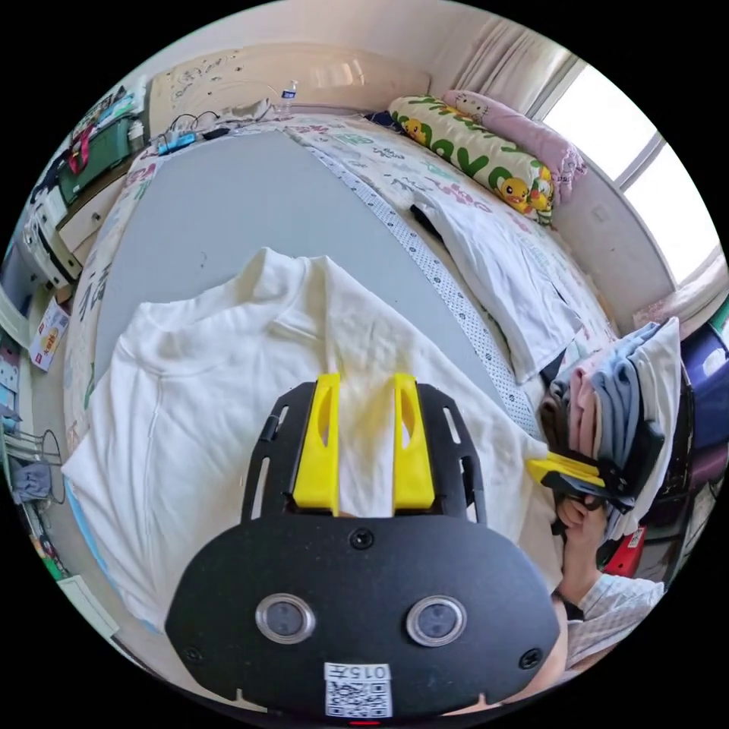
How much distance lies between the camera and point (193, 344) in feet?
0.507

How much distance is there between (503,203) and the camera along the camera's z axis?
1.960 ft

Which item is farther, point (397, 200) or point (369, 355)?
point (397, 200)

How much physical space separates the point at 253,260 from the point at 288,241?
0.073 m

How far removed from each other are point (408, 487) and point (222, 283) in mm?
260

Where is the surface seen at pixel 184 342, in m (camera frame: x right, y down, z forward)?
(-0.166, -0.027, 0.152)

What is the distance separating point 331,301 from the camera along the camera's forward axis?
0.197 m

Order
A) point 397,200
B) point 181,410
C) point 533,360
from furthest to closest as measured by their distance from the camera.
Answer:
point 397,200
point 533,360
point 181,410

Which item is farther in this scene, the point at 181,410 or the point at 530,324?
the point at 530,324

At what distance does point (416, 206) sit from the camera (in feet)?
1.032

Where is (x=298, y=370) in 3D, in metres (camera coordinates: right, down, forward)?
(-0.059, -0.001, 0.182)

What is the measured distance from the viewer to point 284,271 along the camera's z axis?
0.624 ft

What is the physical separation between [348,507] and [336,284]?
20.2 cm

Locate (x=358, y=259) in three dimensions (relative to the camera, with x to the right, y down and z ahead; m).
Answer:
(-0.009, -0.144, 0.251)

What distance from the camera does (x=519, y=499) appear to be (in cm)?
18.5

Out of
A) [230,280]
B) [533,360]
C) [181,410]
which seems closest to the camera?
[181,410]

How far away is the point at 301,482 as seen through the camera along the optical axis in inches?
2.55

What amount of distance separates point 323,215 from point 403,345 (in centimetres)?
24.7

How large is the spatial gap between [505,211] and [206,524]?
1058 millimetres

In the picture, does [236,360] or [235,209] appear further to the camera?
[235,209]

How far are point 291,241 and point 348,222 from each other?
0.321 feet

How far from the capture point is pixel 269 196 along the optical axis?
0.268m

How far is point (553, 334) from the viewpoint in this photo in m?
0.308
